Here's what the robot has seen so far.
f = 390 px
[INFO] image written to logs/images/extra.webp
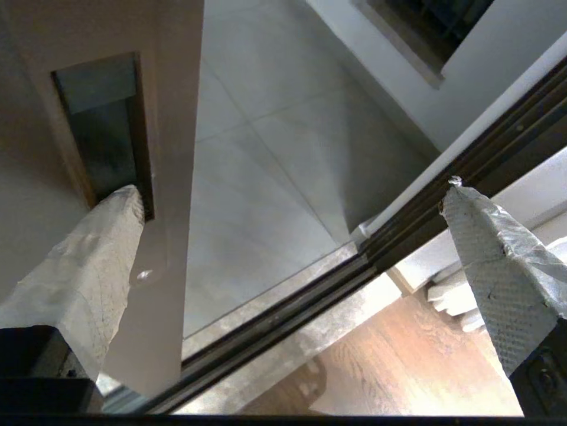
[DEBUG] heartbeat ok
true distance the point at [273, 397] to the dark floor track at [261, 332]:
0.18 m.
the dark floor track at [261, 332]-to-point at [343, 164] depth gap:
0.37 m.
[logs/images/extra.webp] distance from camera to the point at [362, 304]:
1.29 m.
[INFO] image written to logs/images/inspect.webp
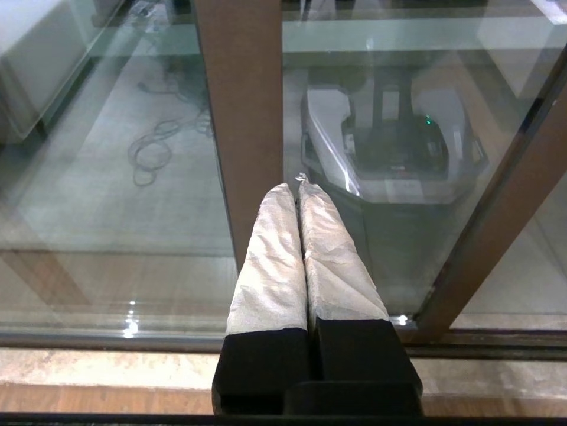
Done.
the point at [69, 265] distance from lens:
0.85 m.
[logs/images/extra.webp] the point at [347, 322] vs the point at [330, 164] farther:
The point at [330, 164].
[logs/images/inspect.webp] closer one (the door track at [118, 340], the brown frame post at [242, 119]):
The brown frame post.
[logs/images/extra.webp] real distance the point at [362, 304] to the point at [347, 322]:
0.08 m.
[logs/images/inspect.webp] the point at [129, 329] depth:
1.08 m.
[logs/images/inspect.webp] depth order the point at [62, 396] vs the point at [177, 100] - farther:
The point at [62, 396].
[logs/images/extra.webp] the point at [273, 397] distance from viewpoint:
1.10 m.
